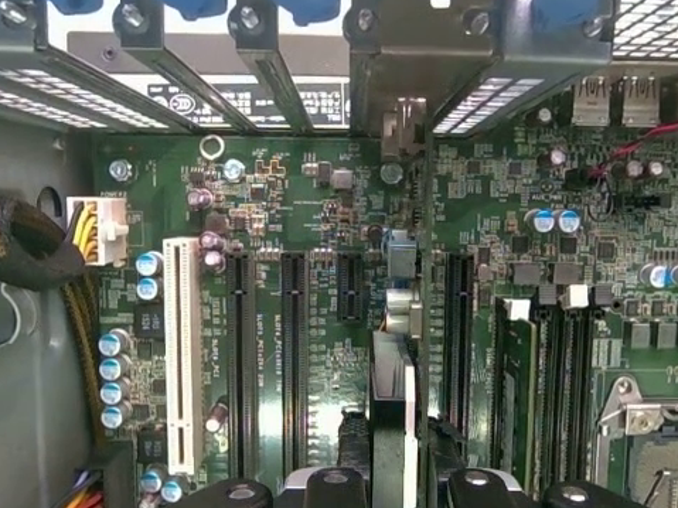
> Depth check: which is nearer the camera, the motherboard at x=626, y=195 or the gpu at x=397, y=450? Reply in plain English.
Between the motherboard at x=626, y=195 and the gpu at x=397, y=450, the one more in the foreground is the gpu.
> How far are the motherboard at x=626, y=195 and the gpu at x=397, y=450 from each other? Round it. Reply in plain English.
The 3D distance between the motherboard at x=626, y=195 and the gpu at x=397, y=450 comes to 13 centimetres.
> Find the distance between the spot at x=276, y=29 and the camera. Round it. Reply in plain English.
The picture puts the spot at x=276, y=29 at a depth of 10 centimetres.
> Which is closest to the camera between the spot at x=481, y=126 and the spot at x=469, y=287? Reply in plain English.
Of the spot at x=481, y=126 and the spot at x=469, y=287, the lower depth value goes to the spot at x=481, y=126.
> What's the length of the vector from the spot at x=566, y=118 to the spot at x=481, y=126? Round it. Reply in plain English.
Measured in 3D, the distance from the spot at x=566, y=118 to the spot at x=481, y=126 is 4 centimetres.
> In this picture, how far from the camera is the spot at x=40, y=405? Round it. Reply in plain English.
The picture puts the spot at x=40, y=405 at a depth of 19 centimetres.
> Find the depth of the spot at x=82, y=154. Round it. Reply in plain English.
Measured from the camera, the spot at x=82, y=154 is 21 centimetres away.
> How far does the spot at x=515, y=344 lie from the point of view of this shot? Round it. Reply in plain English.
Seen from the camera, the spot at x=515, y=344 lies at a depth of 19 centimetres.
